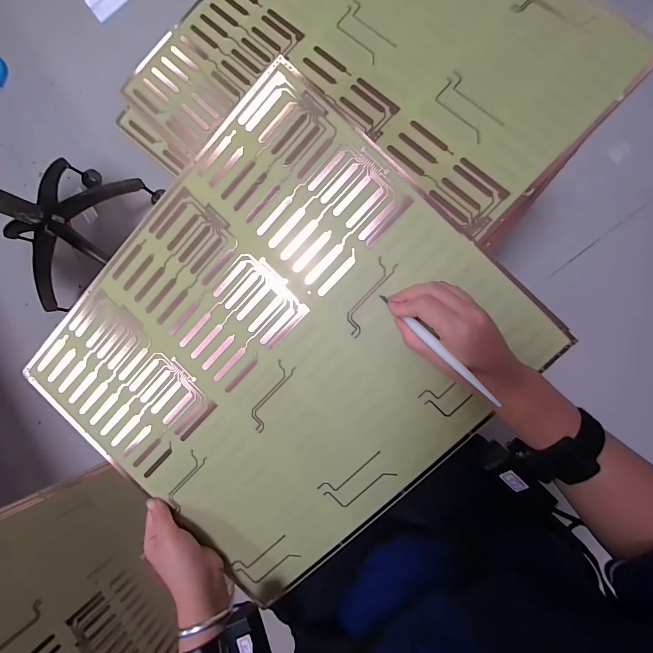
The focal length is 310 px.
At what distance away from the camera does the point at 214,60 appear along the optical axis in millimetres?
401

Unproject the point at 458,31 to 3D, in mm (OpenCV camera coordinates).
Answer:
(151, -336, 354)

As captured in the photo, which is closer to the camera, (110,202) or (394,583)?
(394,583)

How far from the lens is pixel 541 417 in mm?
280

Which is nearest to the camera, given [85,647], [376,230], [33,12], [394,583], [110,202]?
[376,230]

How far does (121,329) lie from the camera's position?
1.254ft

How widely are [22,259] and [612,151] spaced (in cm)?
243.3

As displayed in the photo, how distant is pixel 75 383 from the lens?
1.286 feet

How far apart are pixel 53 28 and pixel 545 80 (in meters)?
2.015

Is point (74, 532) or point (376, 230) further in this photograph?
point (74, 532)

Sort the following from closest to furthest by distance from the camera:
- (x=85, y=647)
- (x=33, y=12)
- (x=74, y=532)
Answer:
(x=85, y=647)
(x=74, y=532)
(x=33, y=12)

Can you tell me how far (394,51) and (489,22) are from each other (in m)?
0.105

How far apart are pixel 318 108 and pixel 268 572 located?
1.789 ft

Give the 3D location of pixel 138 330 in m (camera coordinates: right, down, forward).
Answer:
(-0.230, 0.005, 0.379)

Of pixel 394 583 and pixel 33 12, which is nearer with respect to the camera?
pixel 394 583

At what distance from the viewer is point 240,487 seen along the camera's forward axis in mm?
377

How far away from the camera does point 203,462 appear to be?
0.383 m

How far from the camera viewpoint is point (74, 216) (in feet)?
2.644

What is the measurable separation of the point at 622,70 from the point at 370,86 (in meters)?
0.250

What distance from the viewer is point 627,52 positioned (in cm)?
30.7

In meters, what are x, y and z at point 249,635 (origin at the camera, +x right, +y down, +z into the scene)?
(-0.078, 0.314, 0.316)

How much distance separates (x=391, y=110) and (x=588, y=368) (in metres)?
0.565

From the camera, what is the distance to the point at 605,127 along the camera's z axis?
1.413m
